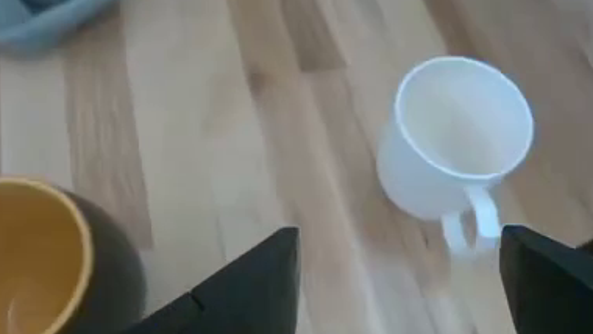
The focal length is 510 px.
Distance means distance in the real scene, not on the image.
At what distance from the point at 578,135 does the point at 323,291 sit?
0.837 ft

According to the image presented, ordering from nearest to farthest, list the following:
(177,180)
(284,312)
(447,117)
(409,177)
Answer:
(284,312) < (409,177) < (447,117) < (177,180)

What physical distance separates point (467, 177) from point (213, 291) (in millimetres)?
233

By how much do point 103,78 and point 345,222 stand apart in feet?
0.719

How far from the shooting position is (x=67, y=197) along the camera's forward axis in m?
0.250

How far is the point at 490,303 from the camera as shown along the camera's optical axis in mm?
344

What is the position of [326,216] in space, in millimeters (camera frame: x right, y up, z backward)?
(23, -36, -369)

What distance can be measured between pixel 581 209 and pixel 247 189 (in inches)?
10.24

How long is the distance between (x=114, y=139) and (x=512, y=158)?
0.280 m

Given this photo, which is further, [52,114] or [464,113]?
[52,114]

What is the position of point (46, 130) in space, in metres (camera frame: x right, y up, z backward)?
(-0.181, 0.027, -0.389)

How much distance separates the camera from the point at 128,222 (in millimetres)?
362

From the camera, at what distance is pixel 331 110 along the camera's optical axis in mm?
407

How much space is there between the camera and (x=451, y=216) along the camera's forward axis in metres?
0.327

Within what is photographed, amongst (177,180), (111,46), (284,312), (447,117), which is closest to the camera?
(284,312)

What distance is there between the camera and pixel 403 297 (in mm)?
345

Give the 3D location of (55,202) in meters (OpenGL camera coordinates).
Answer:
(-0.112, -0.016, -0.251)

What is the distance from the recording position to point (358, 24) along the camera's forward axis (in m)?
0.447

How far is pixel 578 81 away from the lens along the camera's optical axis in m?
0.431

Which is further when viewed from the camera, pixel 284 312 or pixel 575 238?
pixel 575 238

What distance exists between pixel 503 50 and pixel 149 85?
30.7 cm

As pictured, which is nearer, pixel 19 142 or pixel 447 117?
pixel 447 117

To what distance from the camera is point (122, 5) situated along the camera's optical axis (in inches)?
17.46
